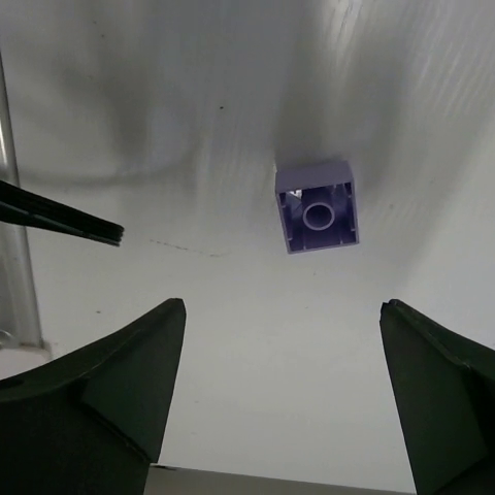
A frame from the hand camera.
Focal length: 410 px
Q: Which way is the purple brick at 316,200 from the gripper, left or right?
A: right
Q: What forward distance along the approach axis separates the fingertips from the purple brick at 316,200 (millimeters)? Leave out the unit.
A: 41
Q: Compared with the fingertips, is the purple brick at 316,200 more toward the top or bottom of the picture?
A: top
